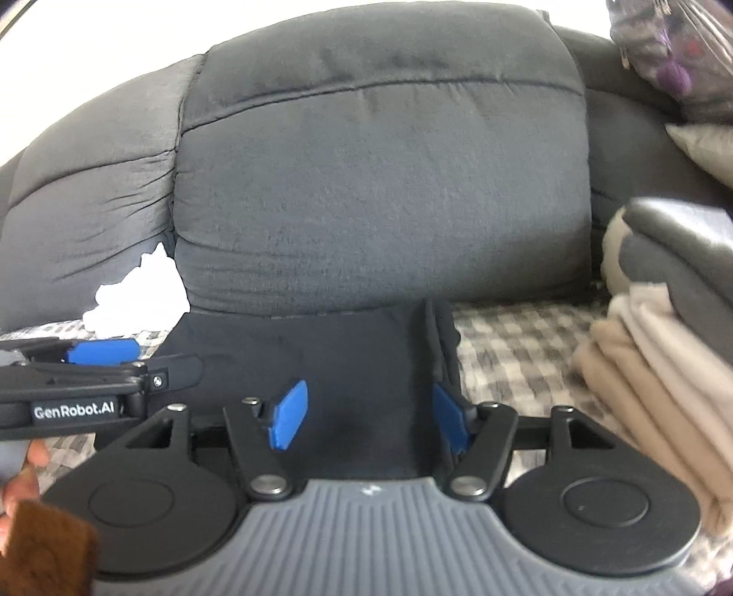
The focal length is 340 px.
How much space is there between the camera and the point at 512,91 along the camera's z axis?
0.31 meters

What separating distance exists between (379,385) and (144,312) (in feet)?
1.00

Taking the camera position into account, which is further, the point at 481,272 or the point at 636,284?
the point at 481,272

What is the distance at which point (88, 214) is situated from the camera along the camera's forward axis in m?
0.37

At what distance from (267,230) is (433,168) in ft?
0.60

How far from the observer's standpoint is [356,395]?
20.8 cm

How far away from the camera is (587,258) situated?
34.4 cm

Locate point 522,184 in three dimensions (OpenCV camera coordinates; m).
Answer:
(0.159, -0.122, 0.309)

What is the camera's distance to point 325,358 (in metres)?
0.24

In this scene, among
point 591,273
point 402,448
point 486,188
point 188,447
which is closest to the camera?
point 188,447

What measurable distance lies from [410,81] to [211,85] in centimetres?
31.3

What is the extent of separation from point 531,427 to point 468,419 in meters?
0.02

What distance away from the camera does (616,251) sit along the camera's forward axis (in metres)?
0.28

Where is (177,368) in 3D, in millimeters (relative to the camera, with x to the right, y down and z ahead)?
(-103, 35, 161)

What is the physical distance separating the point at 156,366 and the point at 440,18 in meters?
0.49

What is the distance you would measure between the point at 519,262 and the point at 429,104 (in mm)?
194

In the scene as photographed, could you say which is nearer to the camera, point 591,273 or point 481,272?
point 481,272

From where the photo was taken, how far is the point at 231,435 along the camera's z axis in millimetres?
75

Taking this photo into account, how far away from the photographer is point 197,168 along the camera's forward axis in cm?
39.3

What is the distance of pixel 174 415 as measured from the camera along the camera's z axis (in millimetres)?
79

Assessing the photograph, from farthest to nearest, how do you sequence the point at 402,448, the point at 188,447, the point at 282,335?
the point at 282,335
the point at 402,448
the point at 188,447

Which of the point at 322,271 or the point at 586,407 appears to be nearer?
the point at 586,407

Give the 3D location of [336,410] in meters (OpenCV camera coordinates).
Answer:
(-0.019, 0.063, 0.198)
